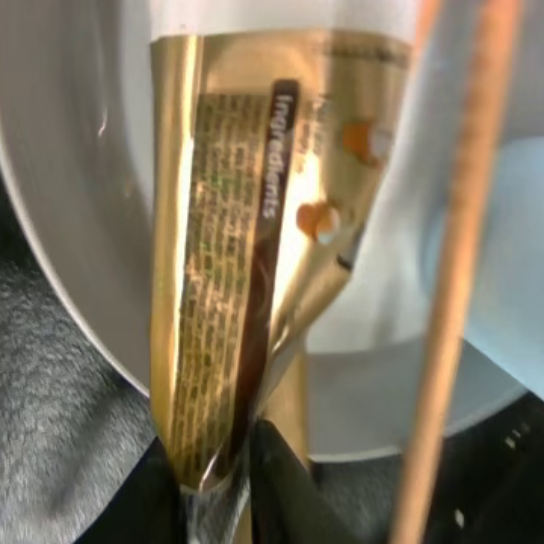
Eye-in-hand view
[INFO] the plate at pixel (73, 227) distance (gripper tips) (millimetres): 50
